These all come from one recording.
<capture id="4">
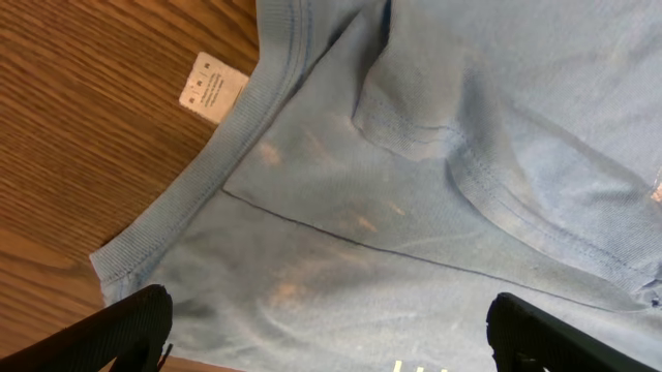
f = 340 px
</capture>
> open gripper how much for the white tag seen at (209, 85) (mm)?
~23 millimeters
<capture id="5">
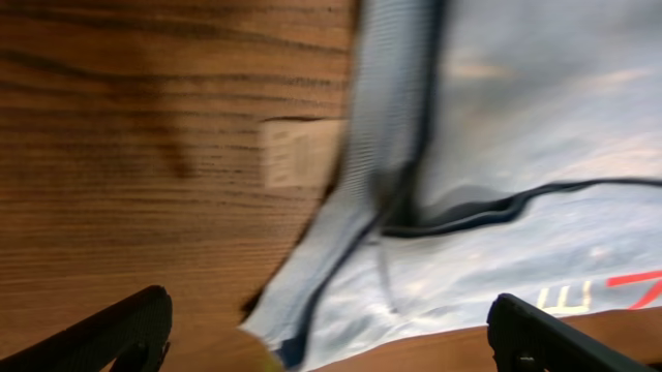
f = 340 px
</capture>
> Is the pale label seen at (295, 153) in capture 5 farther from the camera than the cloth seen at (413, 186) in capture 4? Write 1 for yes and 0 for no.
0
